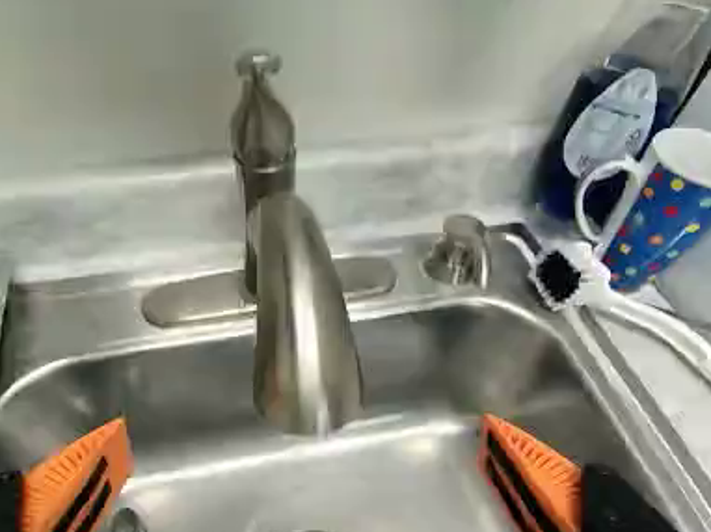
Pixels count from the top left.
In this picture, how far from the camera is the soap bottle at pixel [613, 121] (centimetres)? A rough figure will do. Approximately 47 cm
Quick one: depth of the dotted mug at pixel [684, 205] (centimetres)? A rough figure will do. Approximately 43 cm
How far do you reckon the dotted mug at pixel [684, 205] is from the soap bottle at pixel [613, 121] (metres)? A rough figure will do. Approximately 0.10 m
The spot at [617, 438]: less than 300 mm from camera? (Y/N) N
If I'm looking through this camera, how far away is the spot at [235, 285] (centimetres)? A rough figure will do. Approximately 45 cm
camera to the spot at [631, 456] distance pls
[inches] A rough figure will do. Approximately 15 in
